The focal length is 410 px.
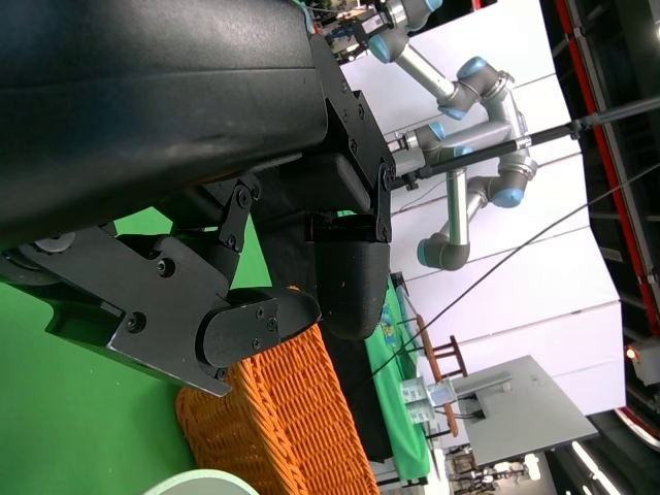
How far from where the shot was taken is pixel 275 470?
265 mm

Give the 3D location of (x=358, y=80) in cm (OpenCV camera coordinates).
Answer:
(10.3, -79.5, 190.3)

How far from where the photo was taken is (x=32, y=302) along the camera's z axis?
22.7cm

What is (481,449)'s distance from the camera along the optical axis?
1.258 metres

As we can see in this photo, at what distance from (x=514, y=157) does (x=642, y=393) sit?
467.2 cm

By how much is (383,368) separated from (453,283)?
1.312 metres

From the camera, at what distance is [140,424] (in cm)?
27.1

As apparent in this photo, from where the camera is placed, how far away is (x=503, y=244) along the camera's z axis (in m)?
2.043

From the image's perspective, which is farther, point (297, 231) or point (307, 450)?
point (297, 231)

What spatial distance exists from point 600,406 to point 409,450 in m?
1.869

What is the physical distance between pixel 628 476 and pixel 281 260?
6411 millimetres

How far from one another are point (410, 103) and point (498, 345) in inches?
51.64

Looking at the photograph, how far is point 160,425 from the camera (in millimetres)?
288

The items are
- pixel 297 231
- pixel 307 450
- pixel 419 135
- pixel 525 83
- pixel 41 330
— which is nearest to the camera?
pixel 41 330

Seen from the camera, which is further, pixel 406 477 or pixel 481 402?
pixel 481 402

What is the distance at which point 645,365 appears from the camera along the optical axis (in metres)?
4.203

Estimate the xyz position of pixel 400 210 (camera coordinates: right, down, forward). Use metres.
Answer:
(0.321, -0.189, 2.024)

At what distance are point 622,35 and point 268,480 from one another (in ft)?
14.965

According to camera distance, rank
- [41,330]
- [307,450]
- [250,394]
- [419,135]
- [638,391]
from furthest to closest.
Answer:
[638,391], [419,135], [307,450], [250,394], [41,330]

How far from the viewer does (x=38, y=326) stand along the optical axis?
225 millimetres

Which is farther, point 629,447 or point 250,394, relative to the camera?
point 629,447

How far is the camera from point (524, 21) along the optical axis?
1762mm

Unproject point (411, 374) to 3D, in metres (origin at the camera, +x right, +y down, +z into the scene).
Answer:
(0.232, 0.389, 1.237)
